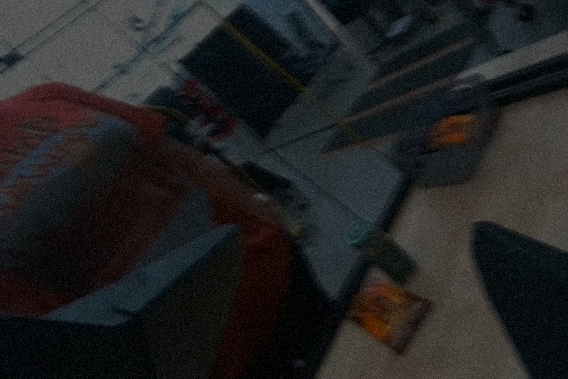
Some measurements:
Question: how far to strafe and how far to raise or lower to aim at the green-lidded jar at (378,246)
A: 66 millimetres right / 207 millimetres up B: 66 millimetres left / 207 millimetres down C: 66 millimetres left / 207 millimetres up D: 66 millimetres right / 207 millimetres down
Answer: D

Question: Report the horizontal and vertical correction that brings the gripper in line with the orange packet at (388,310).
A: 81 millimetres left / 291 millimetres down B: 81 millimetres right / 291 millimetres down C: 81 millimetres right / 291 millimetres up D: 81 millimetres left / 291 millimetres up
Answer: B

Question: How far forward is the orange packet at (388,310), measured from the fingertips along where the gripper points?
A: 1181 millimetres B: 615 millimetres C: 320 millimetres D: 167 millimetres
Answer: C

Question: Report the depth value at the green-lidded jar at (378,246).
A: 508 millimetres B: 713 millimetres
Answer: A

